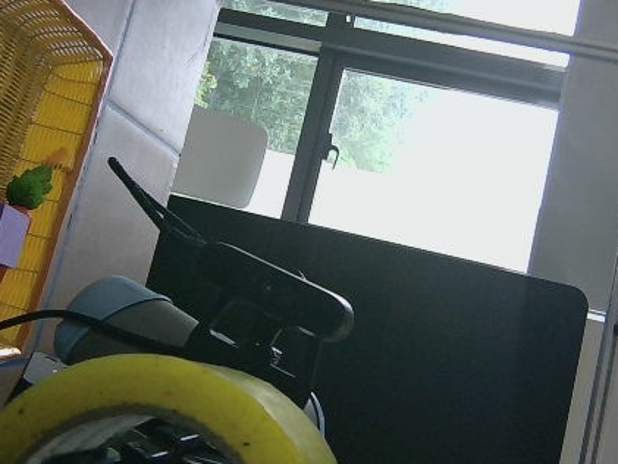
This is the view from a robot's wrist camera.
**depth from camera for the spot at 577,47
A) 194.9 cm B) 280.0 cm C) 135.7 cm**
C) 135.7 cm

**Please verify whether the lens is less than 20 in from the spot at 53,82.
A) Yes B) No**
B) No

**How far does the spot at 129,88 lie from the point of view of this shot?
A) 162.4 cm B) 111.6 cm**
B) 111.6 cm

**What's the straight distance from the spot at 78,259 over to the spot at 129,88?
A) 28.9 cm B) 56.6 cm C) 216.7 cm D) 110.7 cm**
A) 28.9 cm

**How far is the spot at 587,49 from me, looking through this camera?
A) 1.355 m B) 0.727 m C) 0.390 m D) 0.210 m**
A) 1.355 m

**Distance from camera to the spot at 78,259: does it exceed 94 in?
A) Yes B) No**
B) No

